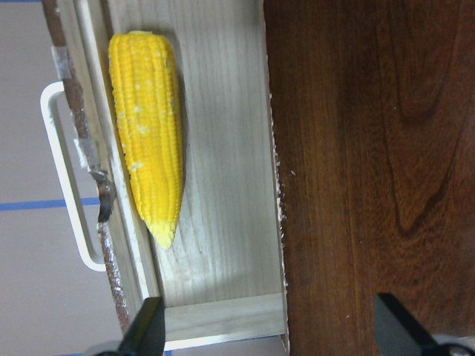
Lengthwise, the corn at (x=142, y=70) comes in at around 0.18 m.
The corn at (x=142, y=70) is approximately 0.04 m in width.
